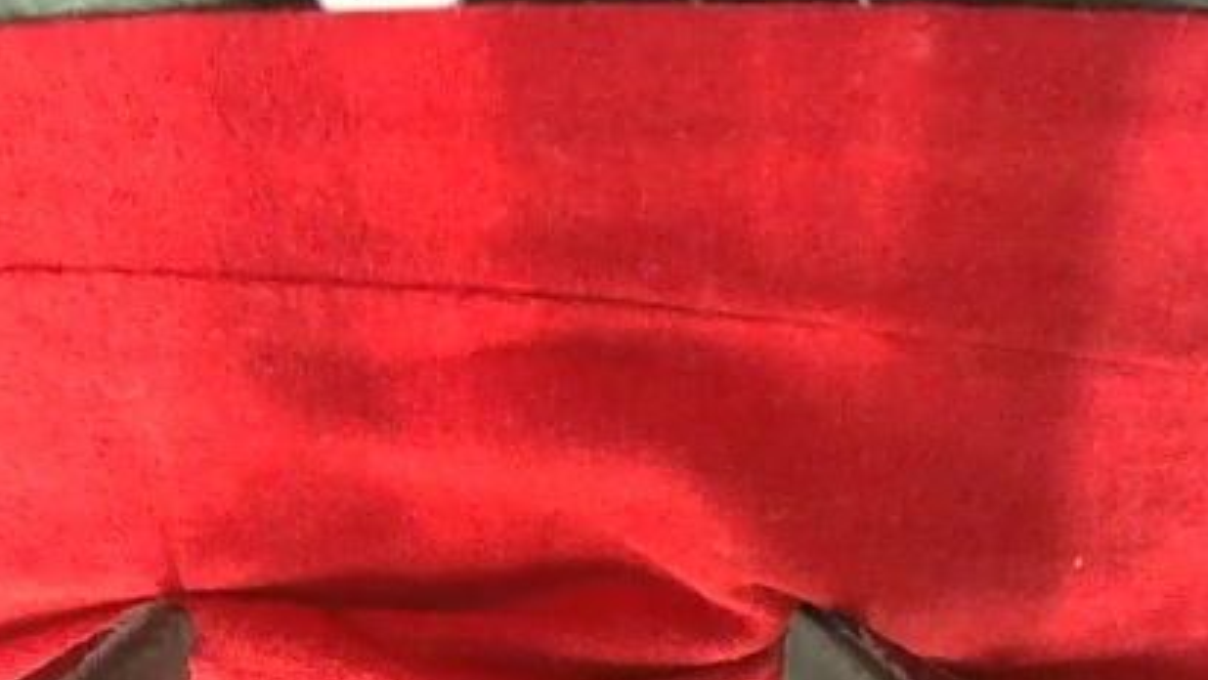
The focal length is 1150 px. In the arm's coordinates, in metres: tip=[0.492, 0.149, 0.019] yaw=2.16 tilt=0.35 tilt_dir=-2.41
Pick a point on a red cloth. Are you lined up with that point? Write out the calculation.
Red cloth: pixel (494, 353)
Spot straight below the gripper: (481, 631)
Error right in the image ≈ 0.001 m
Error up in the image ≈ 0.038 m
Image right, in the arm's axes = (cos(yaw), sin(yaw)) = (cos(2.16), sin(2.16)) = (-0.556, 0.831)
Image up, in the arm's axes = (-sin(yaw), cos(yaw)) = (-0.831, -0.556)
Move = error right * image right + error up * image up = 0.001 * (-0.556, 0.831) + 0.038 * (-0.831, -0.556) = (-0.032, -0.020) m
Goal = tip + move = (0.492, 0.149) + (-0.032, -0.020) = (0.460, 0.129) m
Length of the move = sqrt((-0.032)^2 + (-0.020)^2) = 0.038 m
Lined up (within 0.02 m)? 0.038 >= 0.02, so no
